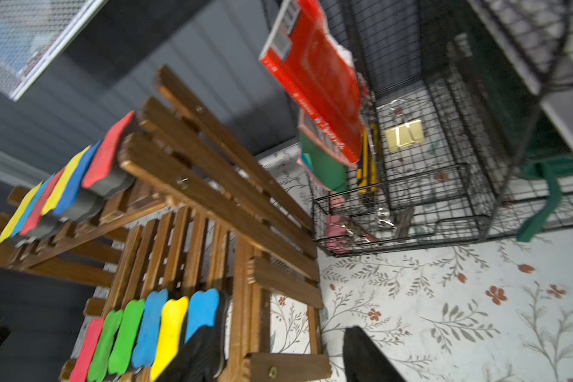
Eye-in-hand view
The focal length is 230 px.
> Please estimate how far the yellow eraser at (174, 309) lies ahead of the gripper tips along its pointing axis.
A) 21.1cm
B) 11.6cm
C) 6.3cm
B)
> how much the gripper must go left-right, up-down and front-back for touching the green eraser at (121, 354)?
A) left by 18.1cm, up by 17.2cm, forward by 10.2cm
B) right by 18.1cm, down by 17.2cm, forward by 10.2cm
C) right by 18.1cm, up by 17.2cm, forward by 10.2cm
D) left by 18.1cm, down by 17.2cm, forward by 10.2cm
D)
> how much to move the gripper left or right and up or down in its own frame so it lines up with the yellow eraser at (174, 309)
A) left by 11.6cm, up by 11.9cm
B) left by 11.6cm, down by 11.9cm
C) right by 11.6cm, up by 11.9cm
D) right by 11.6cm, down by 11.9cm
B)
